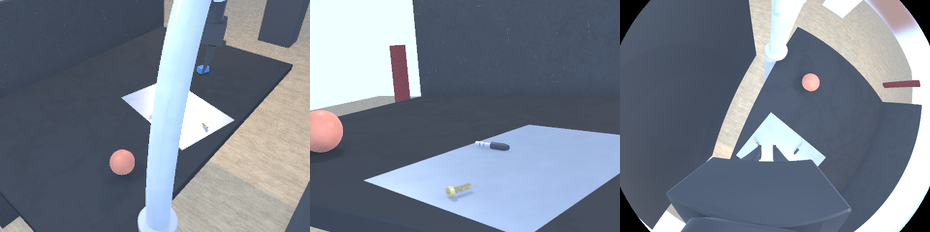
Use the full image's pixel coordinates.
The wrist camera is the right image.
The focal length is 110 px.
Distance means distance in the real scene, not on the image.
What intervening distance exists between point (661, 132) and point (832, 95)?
0.704 meters

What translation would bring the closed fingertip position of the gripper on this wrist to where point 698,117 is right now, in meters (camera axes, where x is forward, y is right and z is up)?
(0.319, -0.407, 0.046)

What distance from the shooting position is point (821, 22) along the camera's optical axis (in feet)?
3.086

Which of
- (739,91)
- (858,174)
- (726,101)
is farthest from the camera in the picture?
(739,91)

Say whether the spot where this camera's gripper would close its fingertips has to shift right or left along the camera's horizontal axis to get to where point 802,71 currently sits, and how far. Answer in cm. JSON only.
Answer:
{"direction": "right", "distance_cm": 12.4}

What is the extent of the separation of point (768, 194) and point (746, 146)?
39.6 cm

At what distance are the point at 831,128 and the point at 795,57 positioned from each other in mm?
349

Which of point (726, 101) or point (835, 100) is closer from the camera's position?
point (835, 100)

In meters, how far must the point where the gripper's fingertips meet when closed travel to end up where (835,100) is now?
0.408

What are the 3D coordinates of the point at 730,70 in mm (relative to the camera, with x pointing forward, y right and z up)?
(606, -292, 295)

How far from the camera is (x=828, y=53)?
15.38 inches

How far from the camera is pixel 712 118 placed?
0.693 meters

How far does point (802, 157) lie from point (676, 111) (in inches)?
22.13

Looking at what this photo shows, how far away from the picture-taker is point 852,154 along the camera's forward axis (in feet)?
1.553

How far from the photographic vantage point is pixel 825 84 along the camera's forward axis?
0.407 meters

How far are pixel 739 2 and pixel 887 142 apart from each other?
3.420 feet

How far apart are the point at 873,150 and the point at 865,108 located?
289 millimetres

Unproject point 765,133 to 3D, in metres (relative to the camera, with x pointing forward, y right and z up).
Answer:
(0.406, -0.038, -0.069)

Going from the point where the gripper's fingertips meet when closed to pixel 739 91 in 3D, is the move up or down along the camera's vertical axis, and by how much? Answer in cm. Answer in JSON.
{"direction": "up", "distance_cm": 29.0}

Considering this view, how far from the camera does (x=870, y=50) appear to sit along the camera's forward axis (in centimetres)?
105.9

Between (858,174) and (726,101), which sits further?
(726,101)

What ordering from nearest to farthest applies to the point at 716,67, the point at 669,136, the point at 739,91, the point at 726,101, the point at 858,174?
1. the point at 669,136
2. the point at 716,67
3. the point at 858,174
4. the point at 726,101
5. the point at 739,91

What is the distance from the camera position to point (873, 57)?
3.543ft

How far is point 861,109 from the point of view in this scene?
44.4 cm

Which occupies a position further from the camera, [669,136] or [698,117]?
[698,117]

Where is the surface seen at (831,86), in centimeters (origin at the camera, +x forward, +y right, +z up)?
(41.0, 24.9, 12.9)

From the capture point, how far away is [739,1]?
234mm
